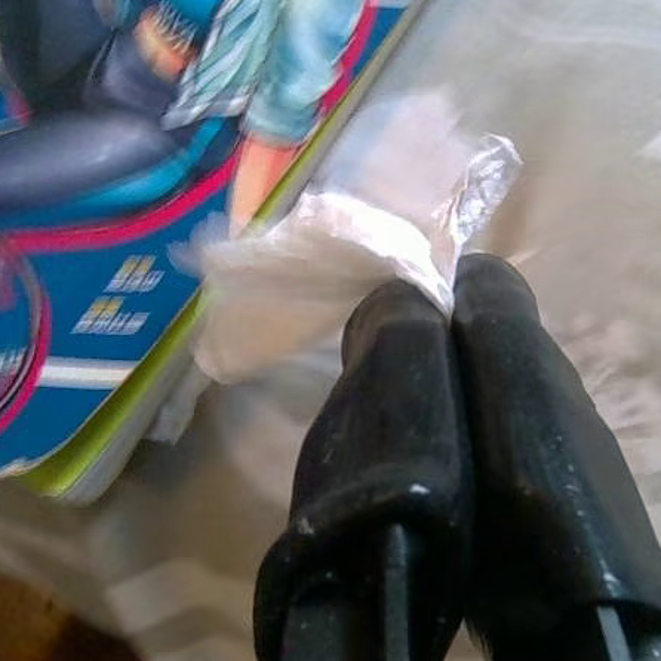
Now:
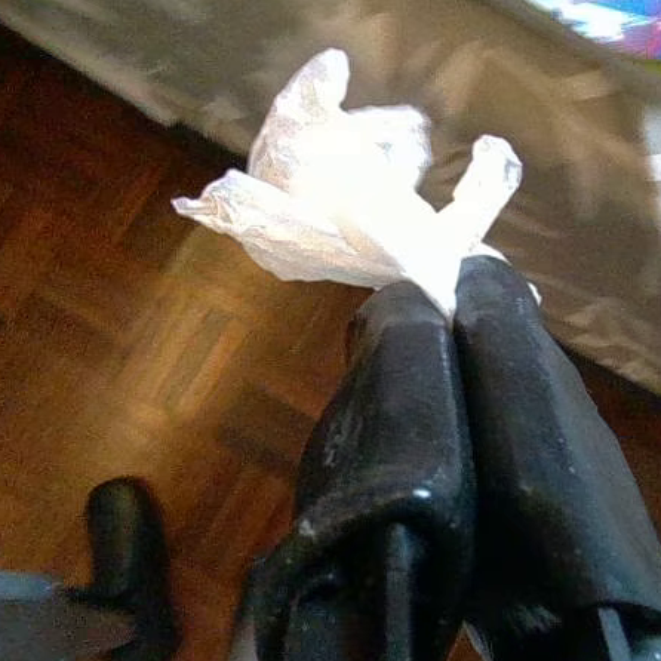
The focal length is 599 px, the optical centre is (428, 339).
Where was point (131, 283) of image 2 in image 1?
out of view
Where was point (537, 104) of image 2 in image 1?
out of view
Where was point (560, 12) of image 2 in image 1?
out of view
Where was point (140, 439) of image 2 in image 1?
out of view
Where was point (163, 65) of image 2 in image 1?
out of view
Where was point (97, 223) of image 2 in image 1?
out of view
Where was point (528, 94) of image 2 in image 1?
out of view
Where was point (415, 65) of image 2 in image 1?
out of view
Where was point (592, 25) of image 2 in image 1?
out of view
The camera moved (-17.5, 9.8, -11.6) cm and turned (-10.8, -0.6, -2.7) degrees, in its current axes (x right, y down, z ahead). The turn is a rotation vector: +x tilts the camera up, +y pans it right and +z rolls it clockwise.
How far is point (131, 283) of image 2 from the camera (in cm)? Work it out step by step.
In image 1: out of view, so can't triangulate
Depth ~ 65.7 cm
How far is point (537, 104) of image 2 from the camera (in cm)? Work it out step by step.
In image 1: out of view, so can't triangulate
Depth ~ 26.2 cm
